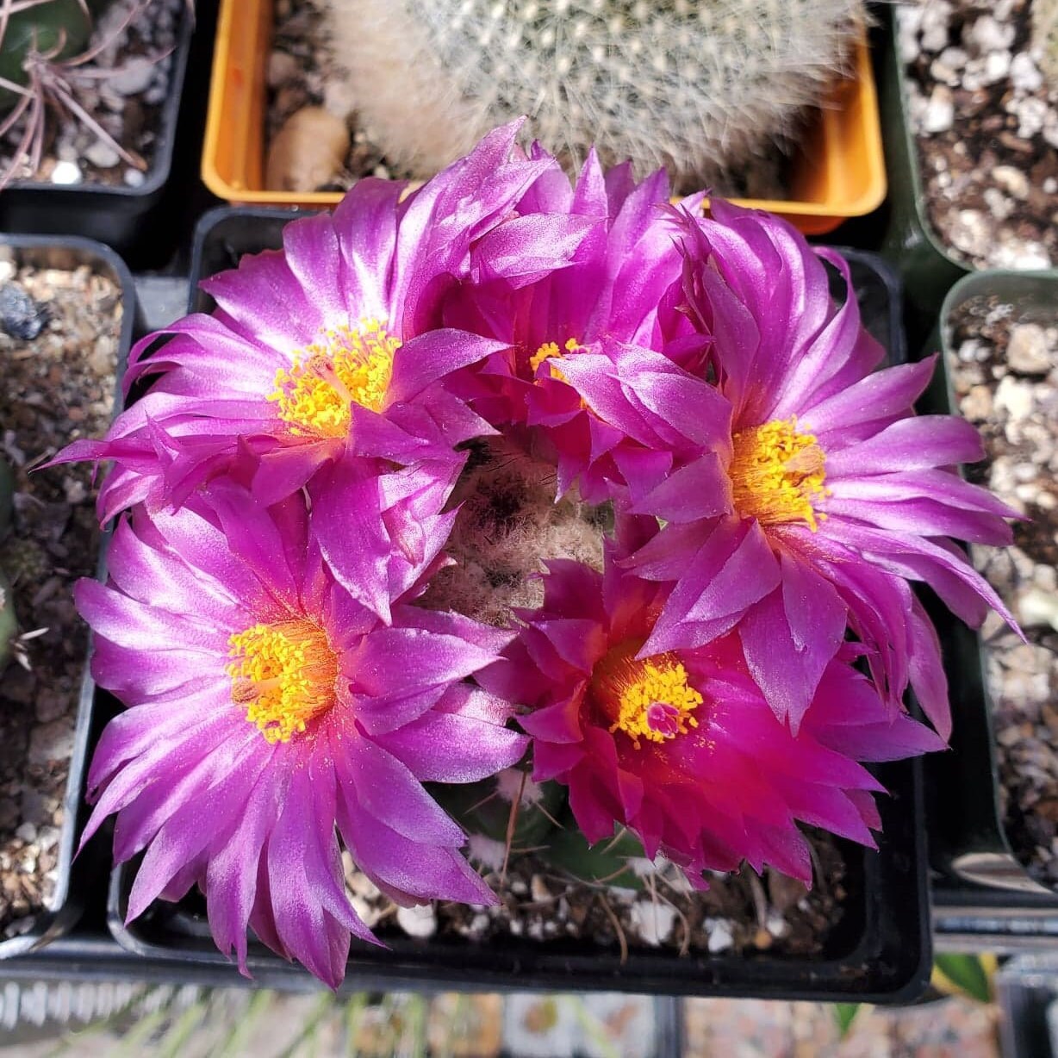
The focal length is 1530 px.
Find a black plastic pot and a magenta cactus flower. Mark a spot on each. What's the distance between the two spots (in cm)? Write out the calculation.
Black plastic pot: pixel (527, 963), depth ≈ 19.6 cm
Magenta cactus flower: pixel (329, 342), depth ≈ 16.9 cm
Difference across the image ≈ 7.9 cm
Depth difference = 19.6 − 16.9 = 2.7 cm
Straight-line distance = √(difference across the image² + depth difference²) = √(7.9² + 2.7²) = 8.3 cm
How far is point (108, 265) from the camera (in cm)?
22.5
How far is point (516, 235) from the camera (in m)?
0.150
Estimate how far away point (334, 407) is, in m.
0.158
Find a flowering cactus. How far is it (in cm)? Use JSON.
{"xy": [413, 487], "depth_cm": 14.7}
